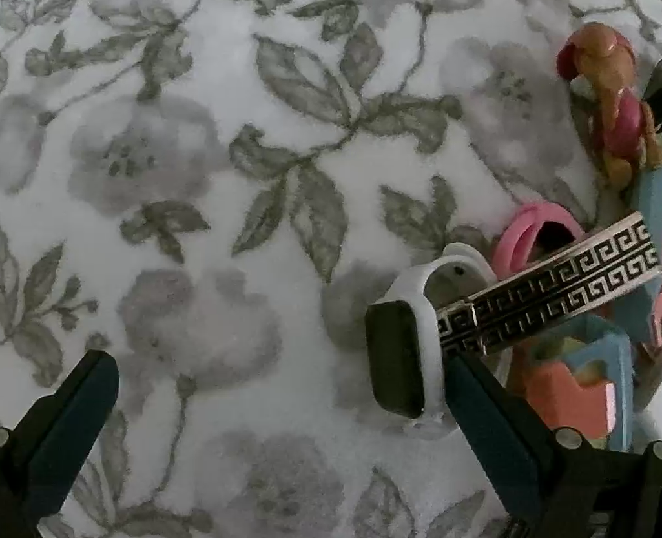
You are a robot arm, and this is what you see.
Roughly how far is the spot at pixel (197, 309) from the spot at pixel (103, 160) in the actual scene? (Unit: cm) Answer: 7.6cm
Find which of the spot at pixel (197, 309) and the spot at pixel (467, 314) lies farther from the camera. Answer: The spot at pixel (197, 309)
Could you estimate how far the spot at pixel (595, 419) is from the camera? (Unit: cm) Answer: 10.6cm
